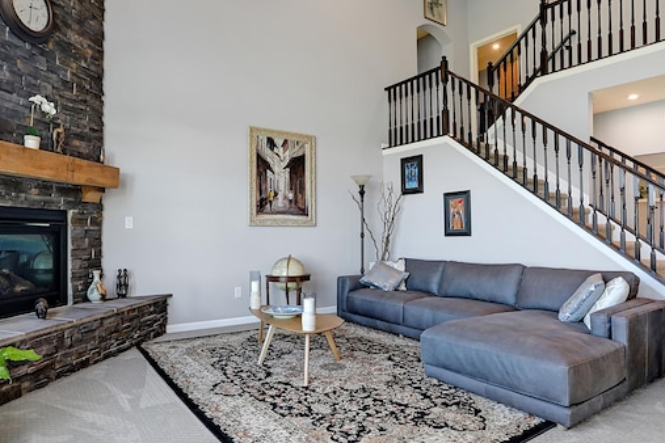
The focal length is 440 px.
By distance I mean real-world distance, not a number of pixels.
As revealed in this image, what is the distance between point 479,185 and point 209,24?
3664mm

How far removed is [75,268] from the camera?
3951mm

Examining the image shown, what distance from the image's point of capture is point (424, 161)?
5980 mm

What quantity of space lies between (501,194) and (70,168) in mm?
4344

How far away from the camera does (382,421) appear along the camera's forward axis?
99.4 inches

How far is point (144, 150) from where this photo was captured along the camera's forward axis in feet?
15.1

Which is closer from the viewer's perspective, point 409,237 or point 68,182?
point 68,182

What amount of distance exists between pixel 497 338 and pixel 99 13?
15.1 feet

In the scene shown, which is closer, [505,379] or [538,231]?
[505,379]

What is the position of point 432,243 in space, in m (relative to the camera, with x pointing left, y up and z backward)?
(-1.29, -0.28, -5.83)

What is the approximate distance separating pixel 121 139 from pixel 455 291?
3.84m

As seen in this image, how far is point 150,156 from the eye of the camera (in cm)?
463

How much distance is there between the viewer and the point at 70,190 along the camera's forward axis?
3.91 meters

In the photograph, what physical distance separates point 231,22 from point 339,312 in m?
3.70

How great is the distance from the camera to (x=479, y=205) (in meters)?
5.28

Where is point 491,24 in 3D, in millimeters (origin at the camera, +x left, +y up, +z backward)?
(-2734, 3419, -7821)

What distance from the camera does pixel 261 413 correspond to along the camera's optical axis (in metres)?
2.62

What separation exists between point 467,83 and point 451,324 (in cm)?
345

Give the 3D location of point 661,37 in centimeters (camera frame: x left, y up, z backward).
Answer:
(-399, 224, -560)

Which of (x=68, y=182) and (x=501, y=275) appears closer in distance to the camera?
(x=68, y=182)

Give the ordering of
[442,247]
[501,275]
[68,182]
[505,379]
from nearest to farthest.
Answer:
1. [505,379]
2. [68,182]
3. [501,275]
4. [442,247]

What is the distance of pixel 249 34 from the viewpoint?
5366mm

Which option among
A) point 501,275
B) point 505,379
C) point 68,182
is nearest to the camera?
point 505,379
